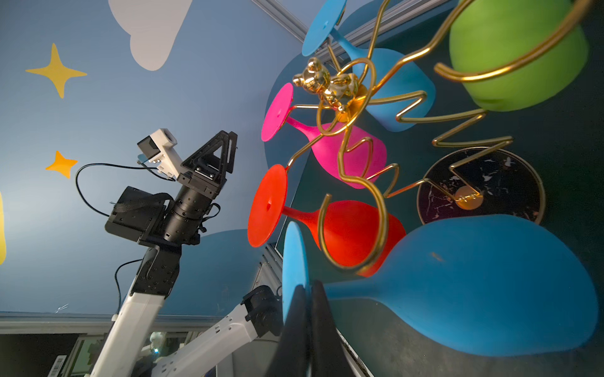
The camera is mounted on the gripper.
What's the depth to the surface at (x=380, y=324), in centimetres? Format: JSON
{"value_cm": 38.5}
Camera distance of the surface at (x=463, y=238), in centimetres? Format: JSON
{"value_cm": 11.8}
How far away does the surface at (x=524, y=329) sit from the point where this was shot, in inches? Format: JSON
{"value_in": 4.0}
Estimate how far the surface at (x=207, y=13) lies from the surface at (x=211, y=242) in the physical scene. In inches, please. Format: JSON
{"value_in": 26.8}
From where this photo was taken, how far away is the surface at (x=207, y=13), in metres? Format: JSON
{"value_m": 0.631}
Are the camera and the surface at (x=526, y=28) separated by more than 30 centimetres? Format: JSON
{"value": false}
